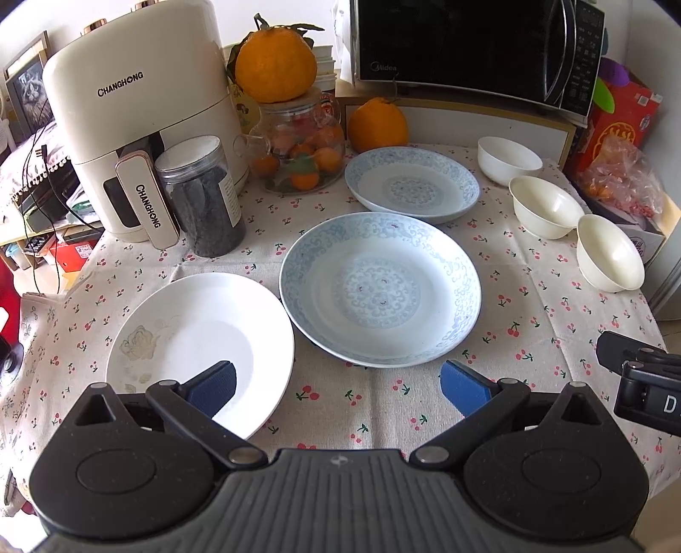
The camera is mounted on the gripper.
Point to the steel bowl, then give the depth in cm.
No steel bowl in view, so I can't say.

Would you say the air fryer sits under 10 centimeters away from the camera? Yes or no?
No

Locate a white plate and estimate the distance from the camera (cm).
x=200, y=340, 27.0 centimeters

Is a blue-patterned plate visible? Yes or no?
Yes

